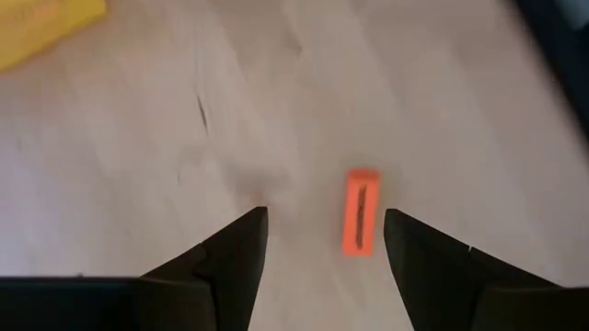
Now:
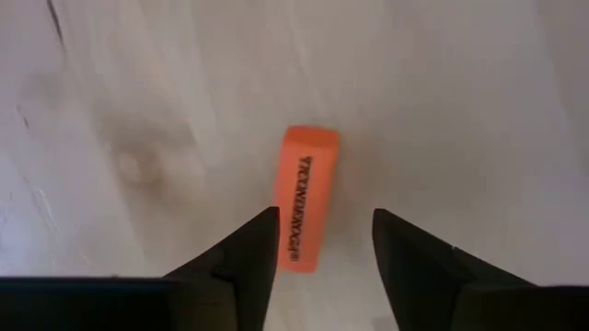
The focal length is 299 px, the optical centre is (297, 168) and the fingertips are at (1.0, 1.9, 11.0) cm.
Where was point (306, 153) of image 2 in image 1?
[363, 182]
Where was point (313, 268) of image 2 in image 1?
[372, 255]
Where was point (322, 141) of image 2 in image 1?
[371, 176]
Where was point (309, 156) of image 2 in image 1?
[365, 184]
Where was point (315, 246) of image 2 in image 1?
[371, 241]
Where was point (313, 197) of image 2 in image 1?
[368, 209]
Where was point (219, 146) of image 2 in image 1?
[306, 184]
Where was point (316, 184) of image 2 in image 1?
[370, 201]
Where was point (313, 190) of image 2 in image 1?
[368, 205]
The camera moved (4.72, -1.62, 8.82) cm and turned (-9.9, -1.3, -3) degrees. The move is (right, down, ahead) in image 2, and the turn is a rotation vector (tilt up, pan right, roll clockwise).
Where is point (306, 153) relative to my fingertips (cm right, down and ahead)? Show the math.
Same point in image 1: (363, 182)
Lens distortion: small
Corrected for the turn = (363, 182) rotated by (9.9, 1.3, 3) degrees = (371, 134)
Shift in x = 371 - 306 = 65 px
Pixels from centre = 371 - 297 = 74 px
Depth = (focal length * move right - pixels from centre * move ahead) / shift = (299 * 4.72 - 74 * 8.82) / 65 = (1411.28 - 652.68) / 65 = 758.6 / 65 = 11.7 cm
Right of the camera = (x - centre x) * depth / focal length = (306 - 297) * 11.7 / 299 = 0.4 cm
Down from the camera = (y - centre y) * depth / focal length = (153 - 168) * 11.7 / 299 = -0.6 cm
From the fingertips = (right, down, depth) - fingertips = (0.4, -0.6, 11.7) - (1.0, 1.9, 11.0) = (-0.6, -2.5, 0.7) cm
Between the fingers? no
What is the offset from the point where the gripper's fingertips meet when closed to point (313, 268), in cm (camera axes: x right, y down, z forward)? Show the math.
Same point in image 1: (372, 255)
Lens distortion: small
Corrected for the turn = (372, 255) rotated by (9.9, 1.3, 3) degrees = (373, 205)
Shift in y = 205 - 268 = -63 px
Pixels from centre = 205 - 168 = 37 px
Depth = (focal length * move down - pixels from centre * move ahead) / shift = (299 * (-1.62) - 37 * 8.82) / (-63) = (-484.38 - 326.34) / (-63) = -810.72 / (-63) = 12.9 cm
Right of the camera = (x - centre x) * depth / focal length = (313 - 297) * 12.9 / 299 = 0.7 cm
Down from the camera = (y - centre y) * depth / focal length = (268 - 168) * 12.9 / 299 = 4.3 cm
From the fingertips = (right, down, depth) - fingertips = (0.7, 4.3, 12.9) - (1.0, 1.9, 11.0) = (-0.3, 2.4, 1.9) cm
Between the fingers? no
